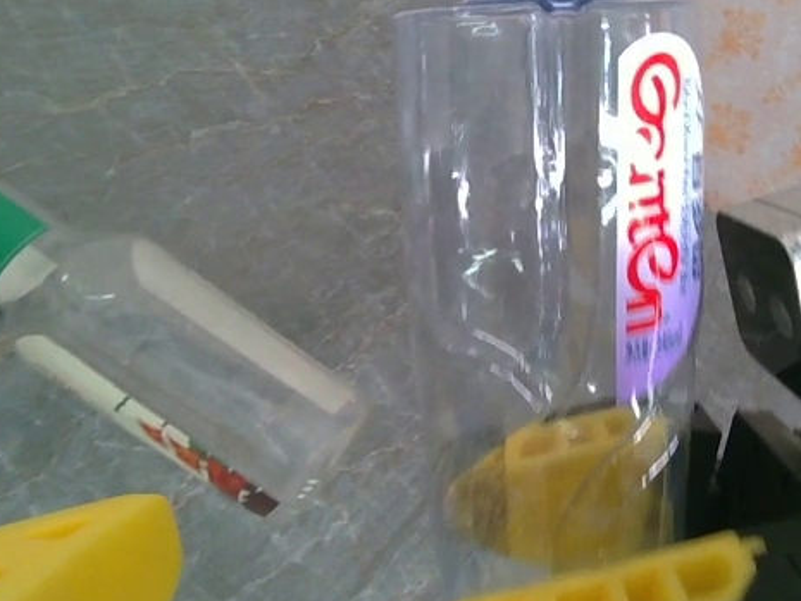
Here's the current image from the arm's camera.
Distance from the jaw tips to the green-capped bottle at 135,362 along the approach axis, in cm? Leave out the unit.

14.7

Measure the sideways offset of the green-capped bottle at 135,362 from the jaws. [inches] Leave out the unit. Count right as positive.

-5.7

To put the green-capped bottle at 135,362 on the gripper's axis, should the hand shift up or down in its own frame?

down

